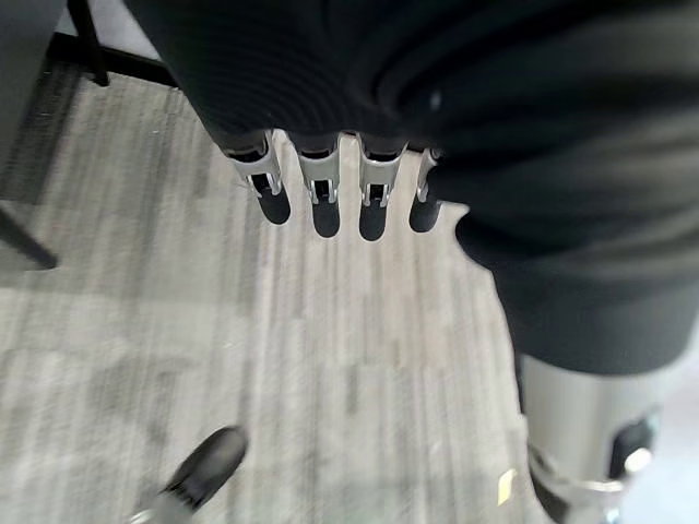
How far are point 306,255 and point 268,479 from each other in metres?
0.407

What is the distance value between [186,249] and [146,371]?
22.0 centimetres

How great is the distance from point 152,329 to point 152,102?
472 millimetres

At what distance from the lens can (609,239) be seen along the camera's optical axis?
0.208ft

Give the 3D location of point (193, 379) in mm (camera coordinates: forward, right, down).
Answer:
(571, -271, 161)

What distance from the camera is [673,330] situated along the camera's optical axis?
72 millimetres

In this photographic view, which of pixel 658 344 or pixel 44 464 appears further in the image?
pixel 44 464

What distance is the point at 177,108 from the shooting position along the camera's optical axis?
720 mm

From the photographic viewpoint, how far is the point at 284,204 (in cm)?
16.8

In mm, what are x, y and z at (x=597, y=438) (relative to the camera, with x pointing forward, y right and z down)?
(89, 62, 40)

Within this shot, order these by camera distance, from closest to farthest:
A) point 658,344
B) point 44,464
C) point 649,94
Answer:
point 649,94, point 658,344, point 44,464

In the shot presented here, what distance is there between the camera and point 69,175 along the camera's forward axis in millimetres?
605

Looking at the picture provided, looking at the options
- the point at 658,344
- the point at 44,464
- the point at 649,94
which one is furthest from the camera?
the point at 44,464

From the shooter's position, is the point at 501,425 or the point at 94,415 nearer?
the point at 94,415

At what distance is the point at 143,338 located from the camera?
1.858 feet

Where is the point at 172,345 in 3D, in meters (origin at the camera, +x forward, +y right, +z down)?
(0.576, -0.309, 0.106)

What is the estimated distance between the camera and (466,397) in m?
0.738

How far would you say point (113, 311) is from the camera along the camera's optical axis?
564mm

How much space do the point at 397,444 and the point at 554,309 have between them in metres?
0.656

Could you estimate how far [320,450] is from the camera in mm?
606

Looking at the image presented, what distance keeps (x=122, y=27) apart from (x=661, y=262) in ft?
3.031

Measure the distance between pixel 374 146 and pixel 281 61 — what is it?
6.8 cm

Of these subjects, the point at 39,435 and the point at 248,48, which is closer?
the point at 248,48
